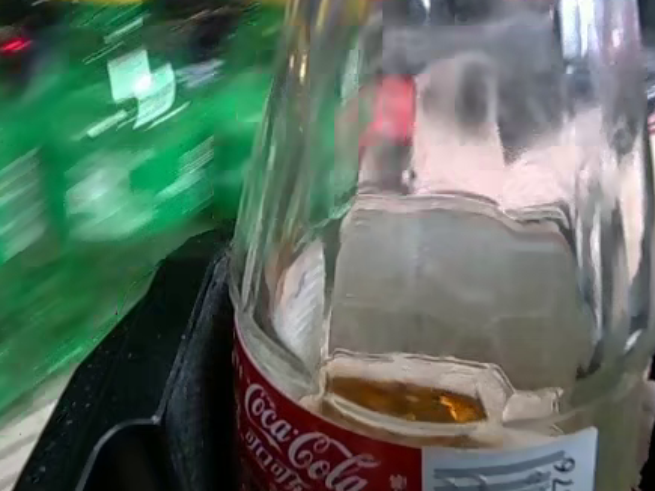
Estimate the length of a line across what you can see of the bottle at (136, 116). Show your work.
True size ≈ 5.6 cm
Edges: (44, 131), (203, 106)
Size in pixels = √((203 - 44)² + (131 - 106)²) = 161 px
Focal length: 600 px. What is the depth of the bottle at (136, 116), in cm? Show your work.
Distance = focal length · true size / size in pixels = 600 · 5.6 / 161 = 20.9 cm
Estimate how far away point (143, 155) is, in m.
0.211
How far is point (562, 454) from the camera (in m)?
0.057
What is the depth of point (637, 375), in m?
0.063
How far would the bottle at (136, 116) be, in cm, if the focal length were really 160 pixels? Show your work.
Distance = focal length · true size / size in pixels = 160 · 5.6 / 161 = 5.6 cm
